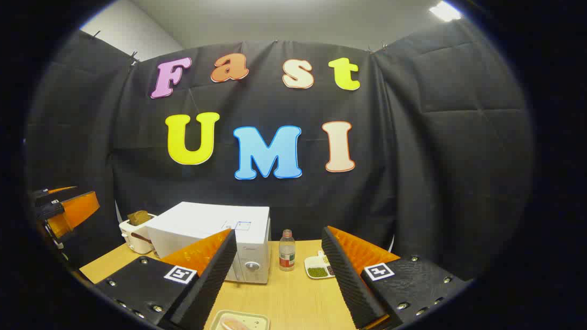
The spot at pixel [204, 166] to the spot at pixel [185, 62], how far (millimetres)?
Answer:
about 791 mm
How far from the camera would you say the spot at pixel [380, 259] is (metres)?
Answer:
about 0.088 m
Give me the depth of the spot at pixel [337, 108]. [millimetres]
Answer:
about 894 mm
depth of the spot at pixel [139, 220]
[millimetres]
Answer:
about 482 mm
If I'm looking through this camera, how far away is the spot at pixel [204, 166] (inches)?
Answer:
about 31.9 in
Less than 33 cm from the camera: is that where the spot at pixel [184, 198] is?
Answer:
no
